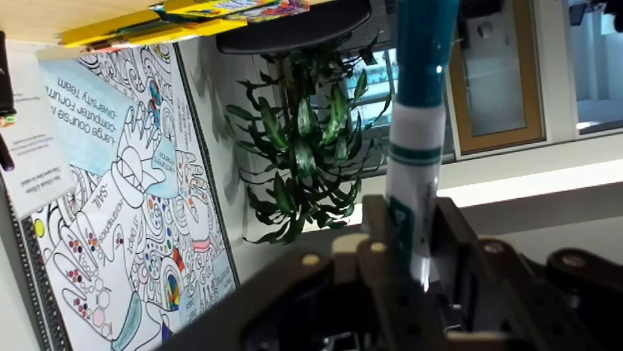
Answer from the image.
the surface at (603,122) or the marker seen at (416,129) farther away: The surface at (603,122).
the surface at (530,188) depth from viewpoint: 13.9 feet.
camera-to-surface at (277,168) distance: 8.7 feet.
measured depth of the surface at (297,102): 8.0 feet.
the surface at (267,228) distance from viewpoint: 9.2 feet.
